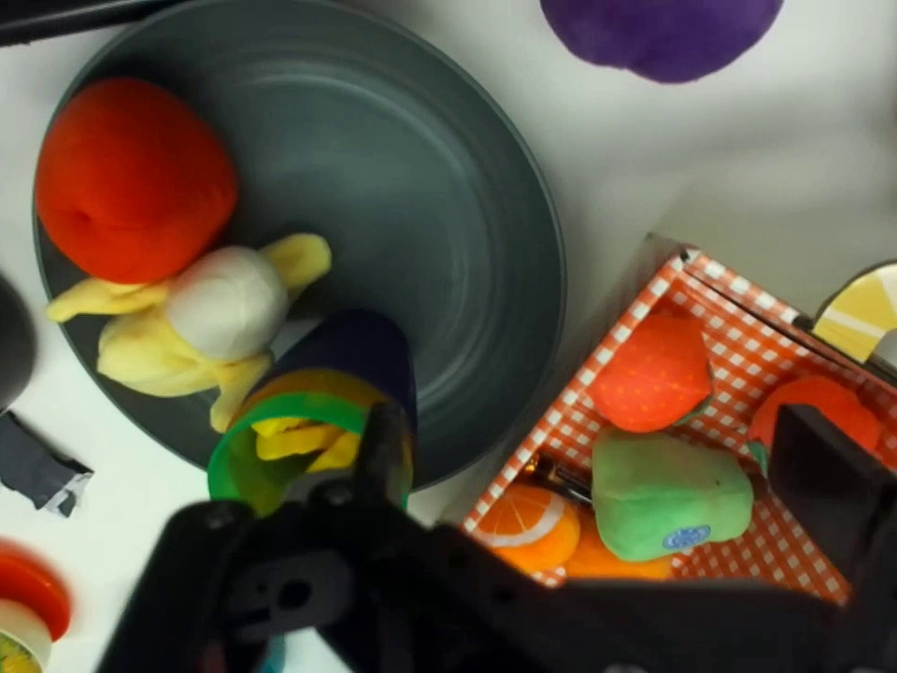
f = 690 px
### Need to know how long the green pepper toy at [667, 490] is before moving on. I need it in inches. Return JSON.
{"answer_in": 3.1}

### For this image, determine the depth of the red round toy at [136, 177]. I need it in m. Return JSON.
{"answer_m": 0.263}

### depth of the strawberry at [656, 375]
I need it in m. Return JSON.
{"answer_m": 0.300}

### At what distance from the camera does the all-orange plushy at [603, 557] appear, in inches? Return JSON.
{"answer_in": 14.3}

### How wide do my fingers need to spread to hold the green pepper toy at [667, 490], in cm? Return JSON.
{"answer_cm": 5.5}

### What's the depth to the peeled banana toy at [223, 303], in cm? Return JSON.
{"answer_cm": 28.7}

